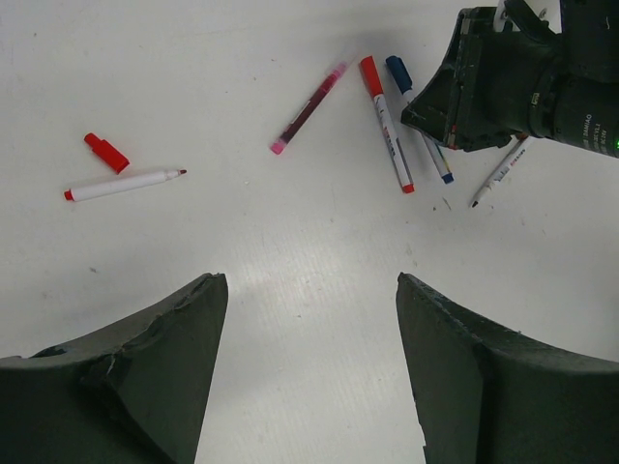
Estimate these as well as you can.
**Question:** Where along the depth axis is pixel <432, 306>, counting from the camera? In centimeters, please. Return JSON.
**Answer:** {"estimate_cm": 10.5}

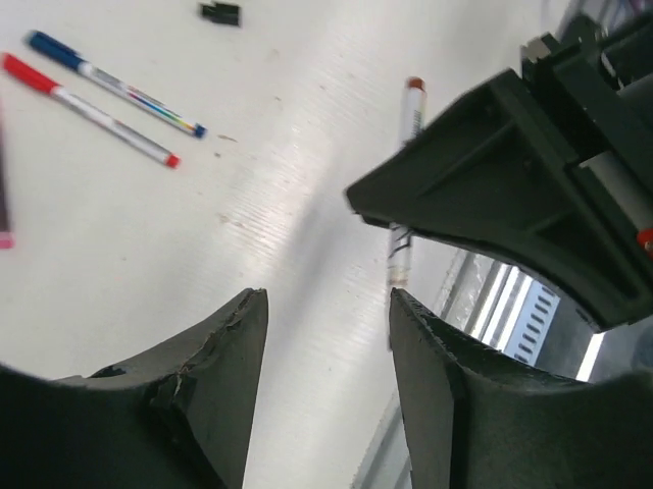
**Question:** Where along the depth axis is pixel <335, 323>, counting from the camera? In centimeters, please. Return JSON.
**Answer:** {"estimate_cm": 34.6}

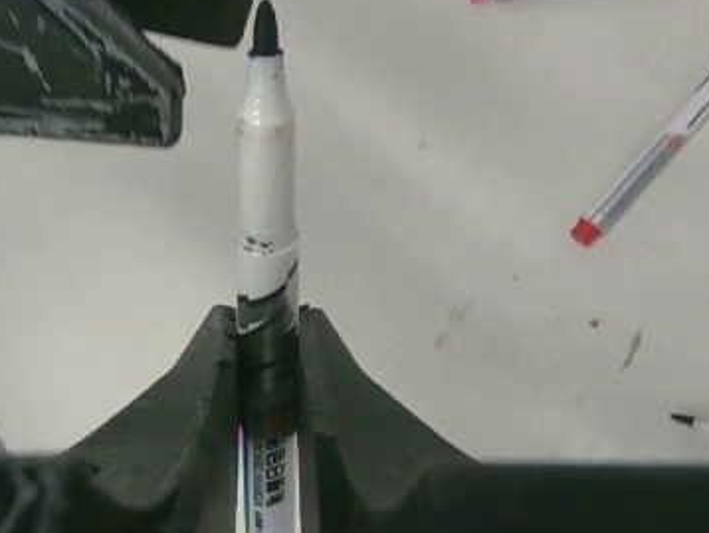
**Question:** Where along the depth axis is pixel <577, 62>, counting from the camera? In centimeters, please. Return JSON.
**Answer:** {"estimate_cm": 34.2}

